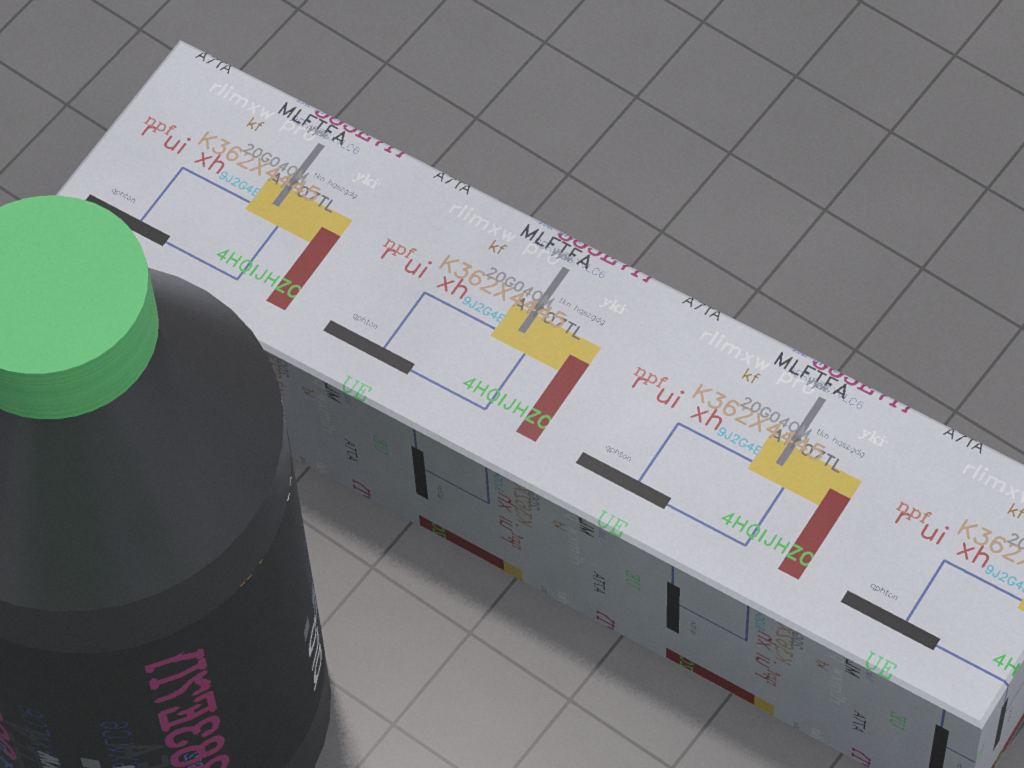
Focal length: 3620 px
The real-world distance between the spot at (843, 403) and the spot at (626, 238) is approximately 3.1in.
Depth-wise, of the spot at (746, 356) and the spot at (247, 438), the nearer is the spot at (247, 438).
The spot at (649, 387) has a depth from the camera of 24.6in.
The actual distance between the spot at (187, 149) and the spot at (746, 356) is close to 4.3in.
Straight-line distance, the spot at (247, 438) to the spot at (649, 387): 4.0in.
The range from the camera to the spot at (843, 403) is 24.5in.
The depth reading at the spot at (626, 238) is 27.0in.
